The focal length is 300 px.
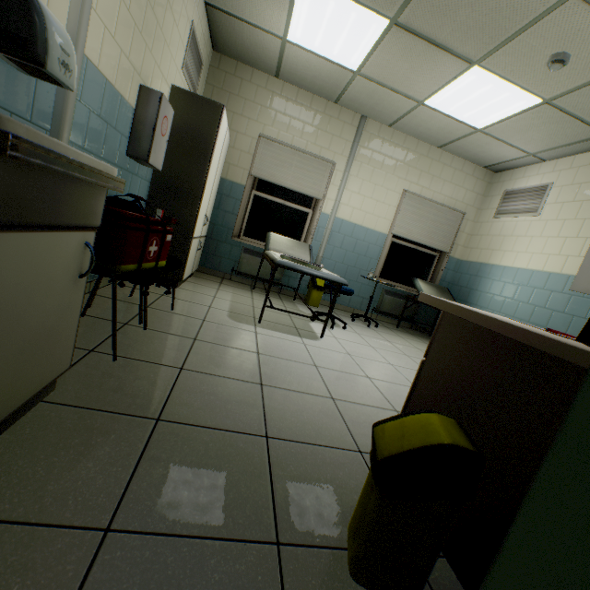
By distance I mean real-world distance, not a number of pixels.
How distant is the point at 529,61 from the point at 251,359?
389 cm

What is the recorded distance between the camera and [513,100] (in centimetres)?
350

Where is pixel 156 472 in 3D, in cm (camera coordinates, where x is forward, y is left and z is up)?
(105, 49, -63)

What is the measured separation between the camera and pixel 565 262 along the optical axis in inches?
156

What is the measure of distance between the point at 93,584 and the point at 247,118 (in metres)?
5.32

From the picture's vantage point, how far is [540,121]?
12.2 feet

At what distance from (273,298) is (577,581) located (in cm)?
437

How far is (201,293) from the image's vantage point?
368cm

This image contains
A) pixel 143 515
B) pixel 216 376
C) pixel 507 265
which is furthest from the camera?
pixel 507 265

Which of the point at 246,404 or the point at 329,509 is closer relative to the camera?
the point at 329,509

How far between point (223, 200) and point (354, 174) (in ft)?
7.55

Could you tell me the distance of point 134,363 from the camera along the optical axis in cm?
169

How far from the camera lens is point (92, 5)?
161 centimetres

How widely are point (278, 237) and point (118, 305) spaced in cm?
286

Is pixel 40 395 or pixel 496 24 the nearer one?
pixel 40 395

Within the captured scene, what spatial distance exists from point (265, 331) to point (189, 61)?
3.32 meters

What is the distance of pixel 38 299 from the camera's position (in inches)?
37.4

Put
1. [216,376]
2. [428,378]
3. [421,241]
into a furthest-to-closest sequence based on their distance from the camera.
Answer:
[421,241] > [216,376] > [428,378]

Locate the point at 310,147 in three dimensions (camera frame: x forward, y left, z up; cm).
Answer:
(494, -25, 246)

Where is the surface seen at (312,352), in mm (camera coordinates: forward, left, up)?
(2793, -170, -546)

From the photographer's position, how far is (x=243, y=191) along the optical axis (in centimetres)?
490

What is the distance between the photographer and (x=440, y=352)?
1.27 metres

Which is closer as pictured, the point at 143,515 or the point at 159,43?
the point at 143,515
